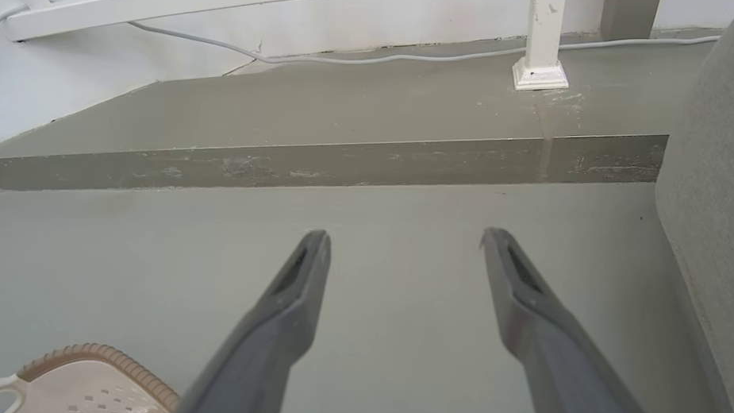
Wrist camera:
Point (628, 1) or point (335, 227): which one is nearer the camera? point (335, 227)
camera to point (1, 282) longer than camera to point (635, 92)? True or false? true
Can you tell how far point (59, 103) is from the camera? ~77.1 cm
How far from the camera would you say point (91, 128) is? ~72.1 cm
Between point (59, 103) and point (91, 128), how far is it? ~12.4 cm
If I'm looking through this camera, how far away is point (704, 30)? ~59.9 cm
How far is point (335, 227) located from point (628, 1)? ~60.2 cm
